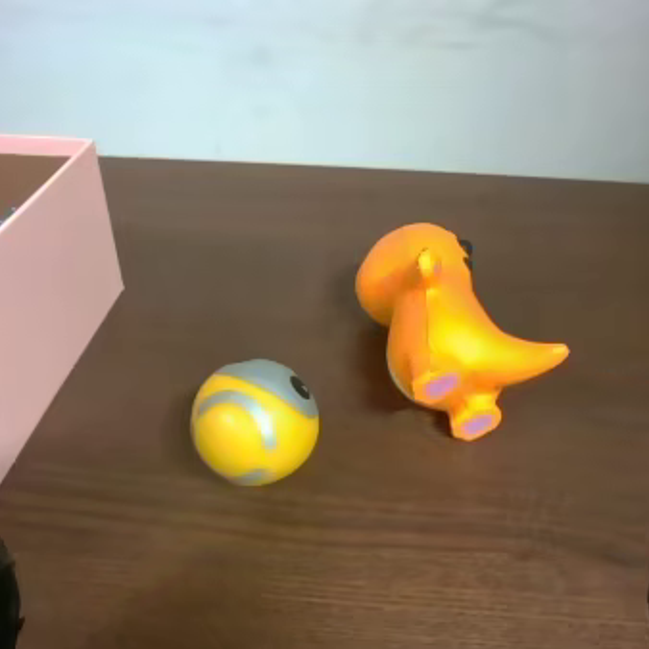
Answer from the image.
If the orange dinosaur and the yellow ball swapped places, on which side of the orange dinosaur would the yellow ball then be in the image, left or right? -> right
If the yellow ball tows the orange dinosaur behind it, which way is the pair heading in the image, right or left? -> left
